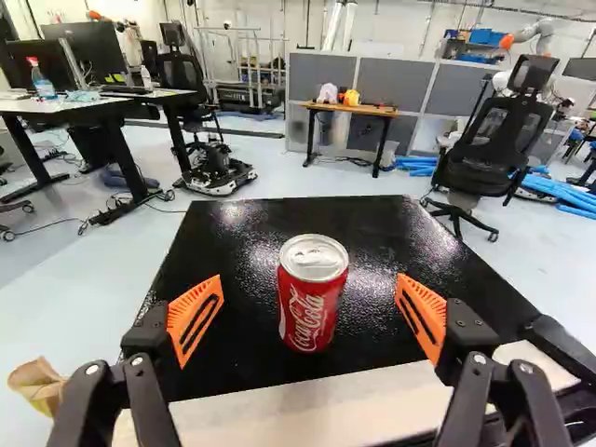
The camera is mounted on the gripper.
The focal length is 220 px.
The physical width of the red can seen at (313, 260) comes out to 5 cm.
